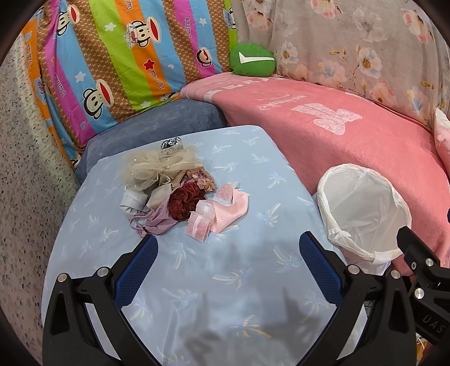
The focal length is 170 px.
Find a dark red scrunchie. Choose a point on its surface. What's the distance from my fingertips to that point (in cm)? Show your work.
Where the fingertips would meet: pixel (228, 229), depth: about 13.1 cm
Dark red scrunchie: pixel (184, 201), depth: about 29.8 cm
Ahead = object depth - fingertip depth = 29.8 - 13.1 = 16.7 cm
Right of the fingertips: about -7.8 cm
Down from the fingertips: about -0.4 cm
Total distance = sqrt(ahead^2 + right^2 + down^2) = sqrt(16.7^2 + (-7.8)^2 + (-0.4)^2) = 18.4 cm
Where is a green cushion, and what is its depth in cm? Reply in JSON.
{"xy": [252, 60], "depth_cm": 103.5}
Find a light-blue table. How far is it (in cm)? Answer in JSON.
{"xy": [225, 281], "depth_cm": 22.4}
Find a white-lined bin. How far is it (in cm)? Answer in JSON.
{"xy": [363, 208], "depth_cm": 37.9}
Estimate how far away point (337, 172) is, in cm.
35.0
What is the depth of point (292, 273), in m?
0.219
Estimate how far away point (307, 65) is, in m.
0.871
